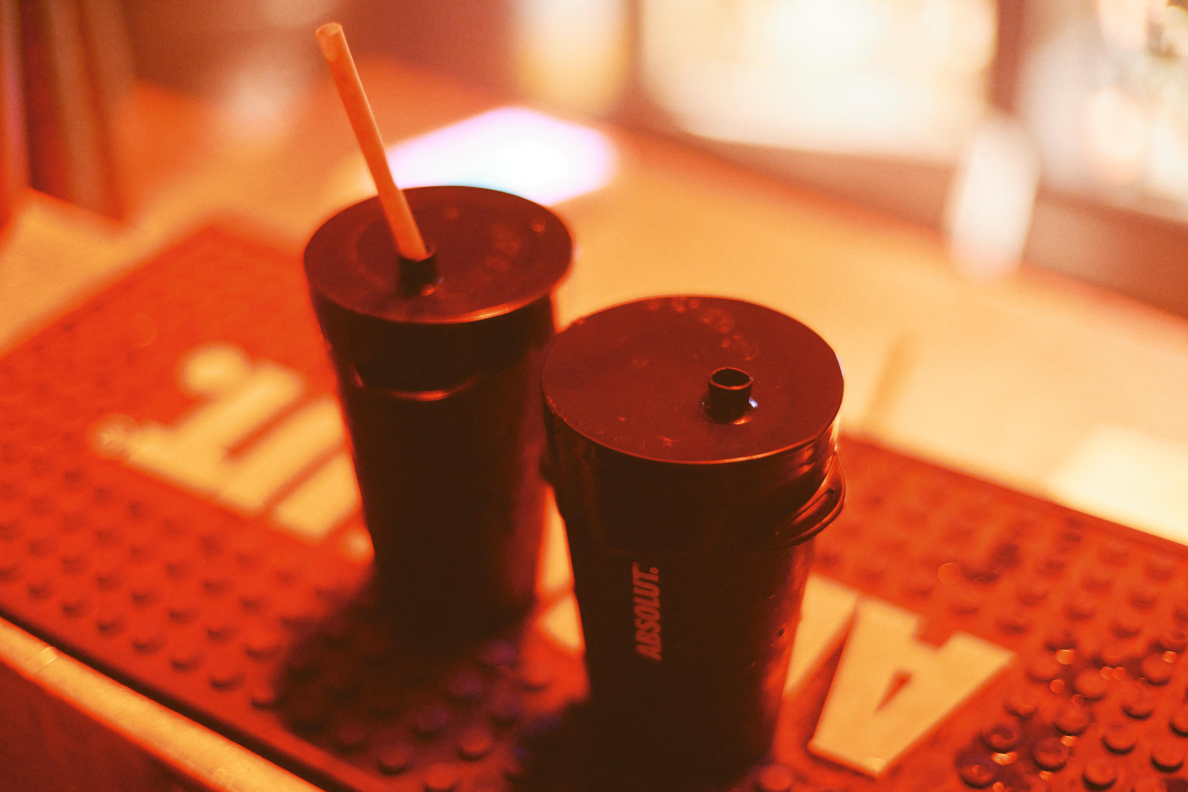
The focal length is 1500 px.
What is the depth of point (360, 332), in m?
0.505
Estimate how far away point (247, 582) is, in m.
0.633
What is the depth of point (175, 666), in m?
0.589
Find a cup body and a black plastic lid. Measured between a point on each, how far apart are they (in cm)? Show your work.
Cup body: pixel (685, 537), depth: about 46.3 cm
Black plastic lid: pixel (683, 373), depth: about 48.3 cm
Offset across the image: about 5.1 cm
Depth offset = 48.3 - 46.3 = 2.0 cm
Straight-line distance = sqrt(offset across the image^2 + depth offset^2) = sqrt(5.1^2 + 2.0^2) = 5.5 cm
